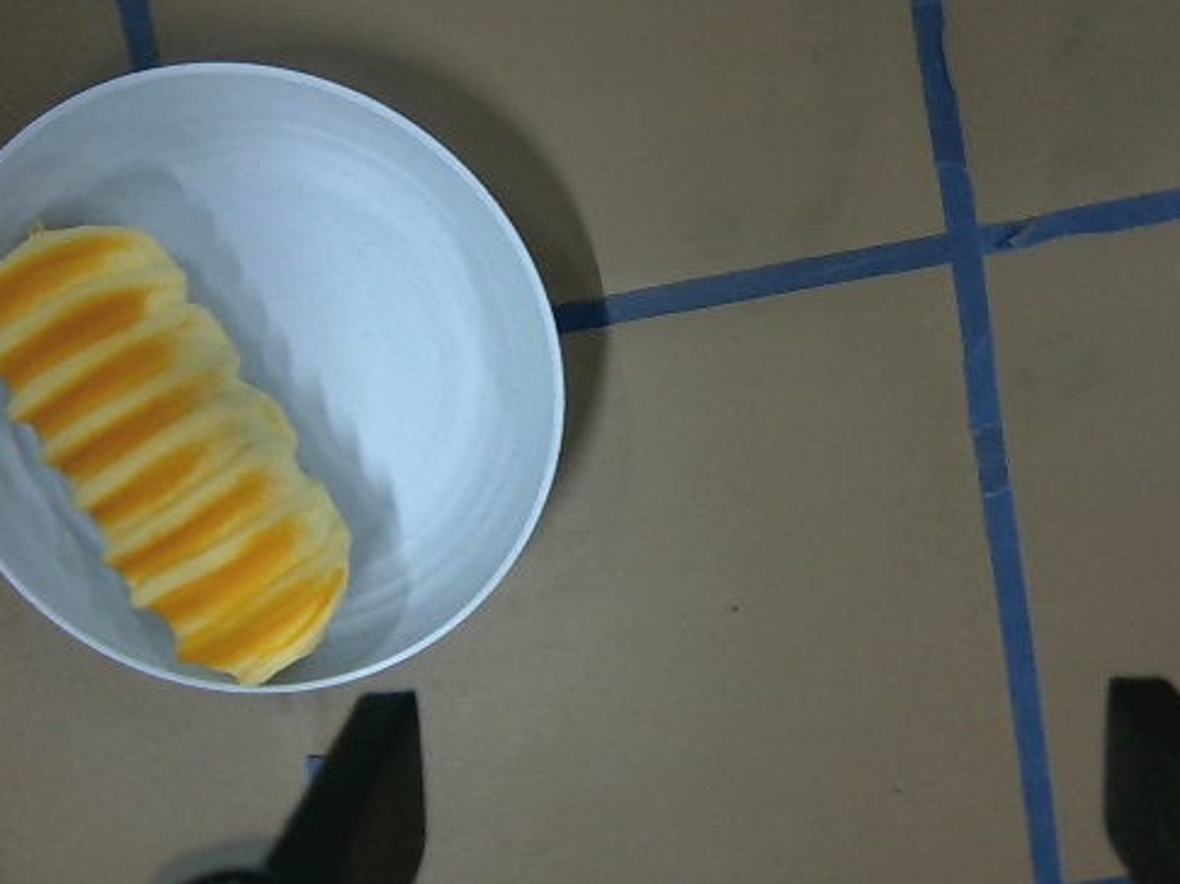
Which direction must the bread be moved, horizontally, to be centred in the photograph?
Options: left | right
right

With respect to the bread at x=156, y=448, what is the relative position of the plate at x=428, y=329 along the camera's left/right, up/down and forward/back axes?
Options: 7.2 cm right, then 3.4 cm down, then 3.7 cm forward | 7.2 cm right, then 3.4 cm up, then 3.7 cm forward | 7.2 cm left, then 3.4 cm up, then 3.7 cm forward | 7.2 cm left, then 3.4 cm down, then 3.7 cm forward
7.2 cm right, then 3.4 cm up, then 3.7 cm forward

